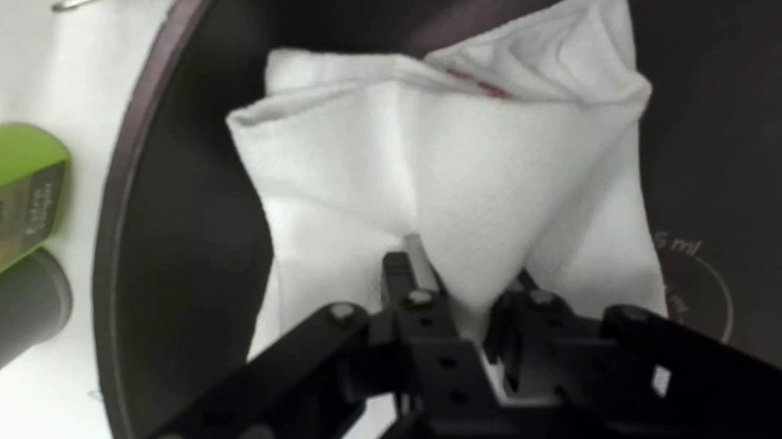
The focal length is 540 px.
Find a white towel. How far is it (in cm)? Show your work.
Location: (465, 147)
Edges: (259, 195), (637, 147)
Apparent size = sqrt((637 - 259)^2 + (195 - 147)^2) = 381 px
Real size: about 10.8 cm
Distance from the camera = focal length * real size / apparent size = 540 * 10.8 / 381 = 15.3 cm
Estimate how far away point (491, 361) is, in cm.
13.8
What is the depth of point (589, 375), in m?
0.095
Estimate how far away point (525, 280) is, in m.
0.144
